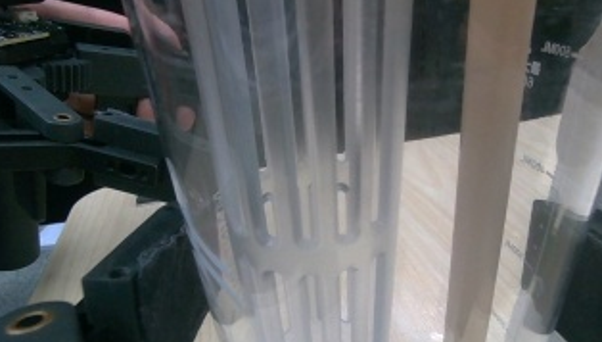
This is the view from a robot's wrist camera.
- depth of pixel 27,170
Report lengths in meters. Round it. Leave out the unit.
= 0.13
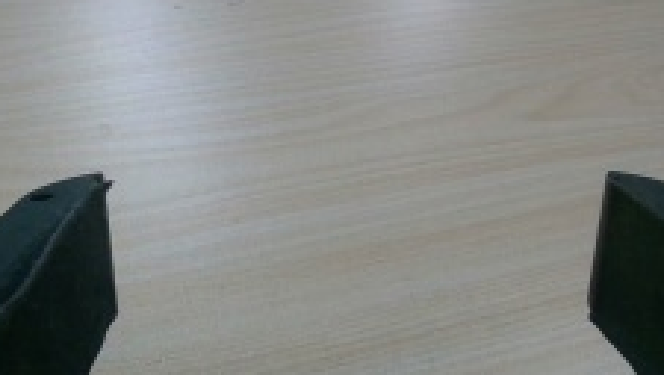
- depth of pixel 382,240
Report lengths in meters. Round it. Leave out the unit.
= 0.25
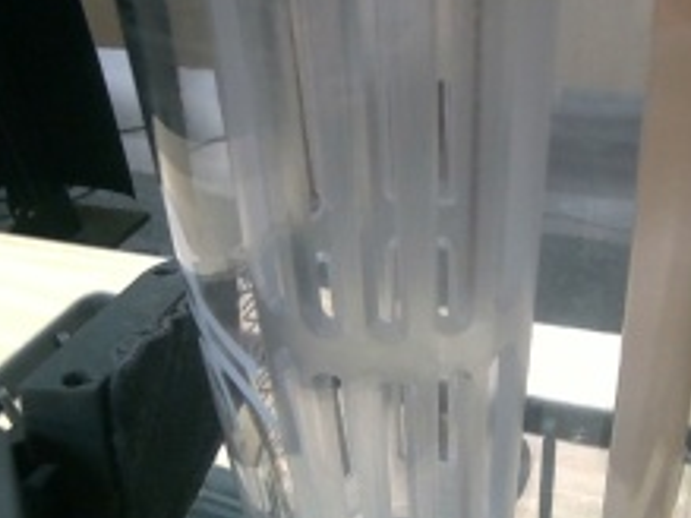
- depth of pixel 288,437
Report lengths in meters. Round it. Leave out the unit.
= 0.08
